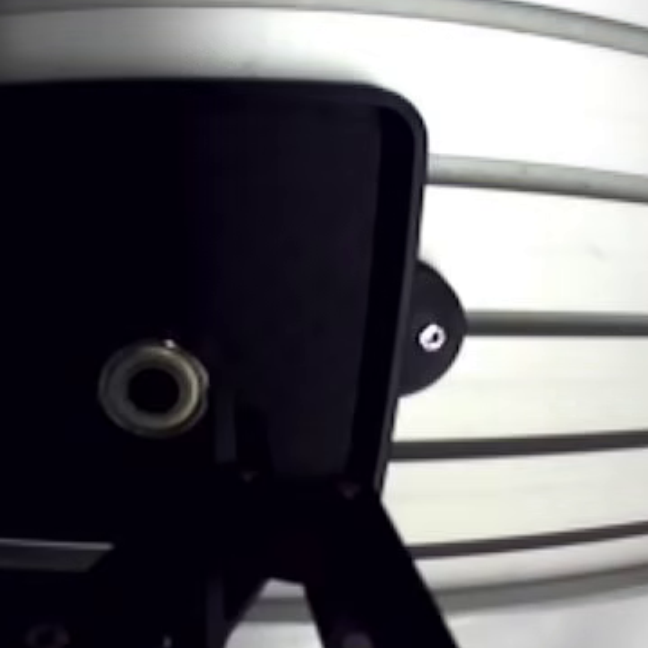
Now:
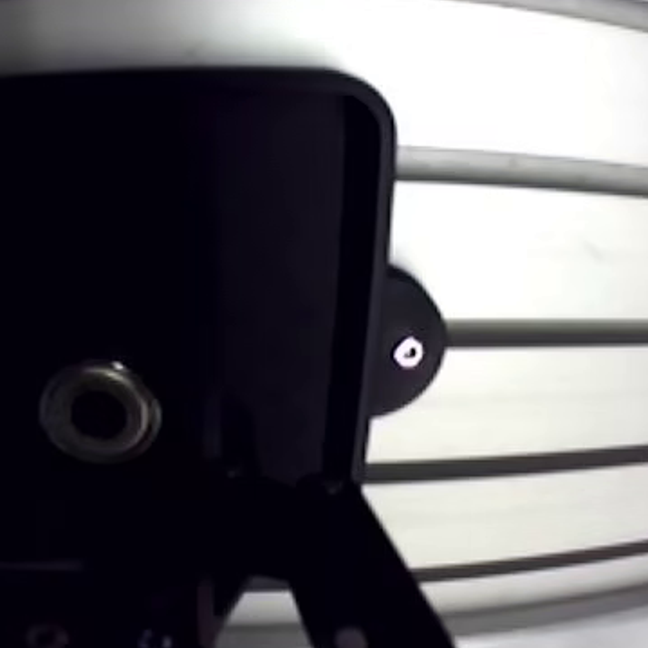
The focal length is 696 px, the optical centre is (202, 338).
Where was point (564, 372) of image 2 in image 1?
[568, 361]
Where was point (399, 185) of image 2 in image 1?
[428, 188]
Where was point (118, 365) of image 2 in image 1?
[170, 343]
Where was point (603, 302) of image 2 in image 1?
[604, 297]
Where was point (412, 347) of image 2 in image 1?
[435, 332]
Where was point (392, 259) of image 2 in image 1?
[420, 254]
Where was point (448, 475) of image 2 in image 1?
[463, 454]
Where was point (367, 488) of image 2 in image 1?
[392, 465]
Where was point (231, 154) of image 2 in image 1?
[280, 158]
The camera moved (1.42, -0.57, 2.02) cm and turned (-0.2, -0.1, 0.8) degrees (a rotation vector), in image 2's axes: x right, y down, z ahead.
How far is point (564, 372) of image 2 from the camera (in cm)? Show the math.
Same point in image 1: (568, 361)
Lens distortion: too large to triangulate
Estimated depth: about 20.1 cm
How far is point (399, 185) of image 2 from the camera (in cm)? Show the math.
Same point in image 1: (428, 188)
Lens distortion: too large to triangulate
Estimated depth: about 17.6 cm
